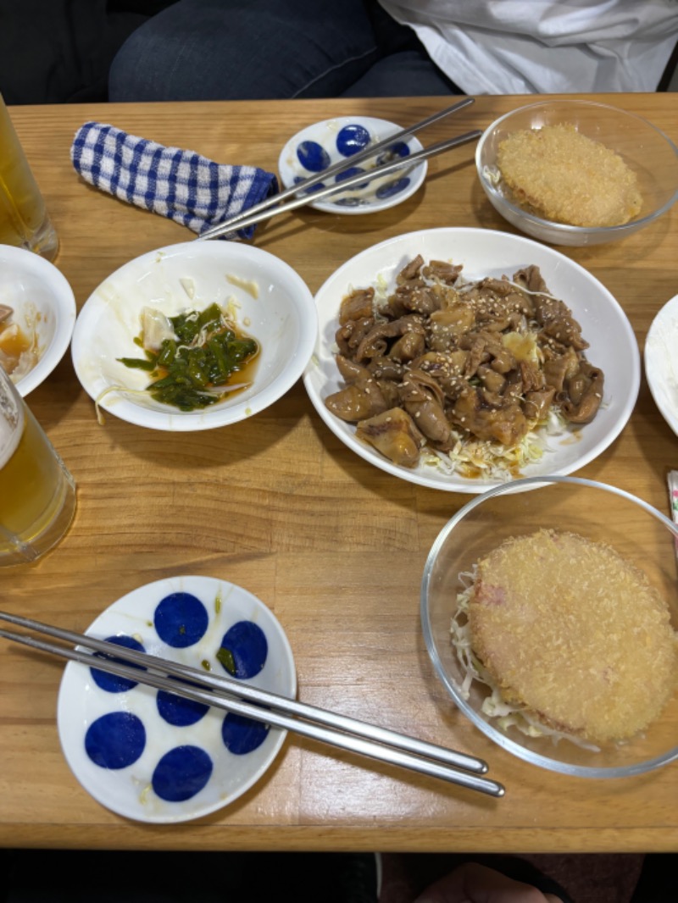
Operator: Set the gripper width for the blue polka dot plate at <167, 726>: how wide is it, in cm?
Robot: 13.4
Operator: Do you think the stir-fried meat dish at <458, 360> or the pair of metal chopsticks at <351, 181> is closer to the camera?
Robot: stir-fried meat dish
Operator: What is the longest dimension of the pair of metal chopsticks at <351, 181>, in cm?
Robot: 22.2
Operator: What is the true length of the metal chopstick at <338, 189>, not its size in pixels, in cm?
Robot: 21.8
